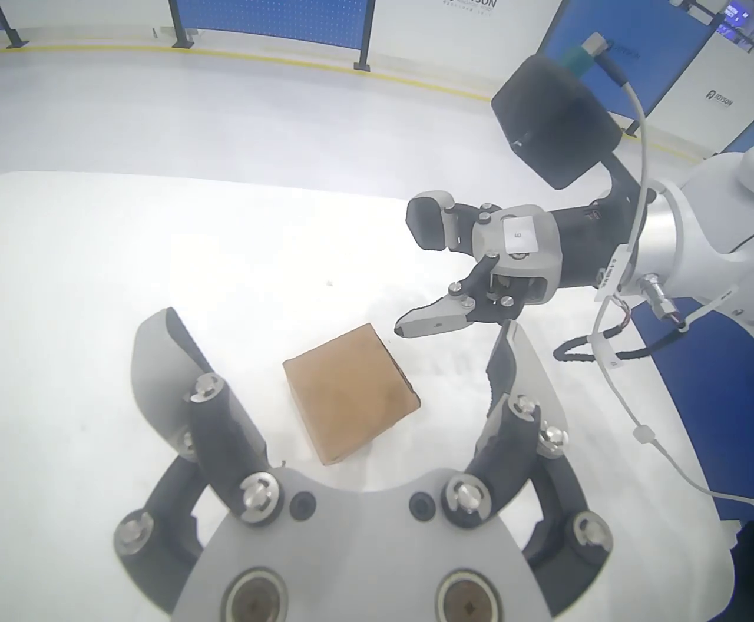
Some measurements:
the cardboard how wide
about 8.2 centimetres
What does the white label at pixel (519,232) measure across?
about 2.0 centimetres
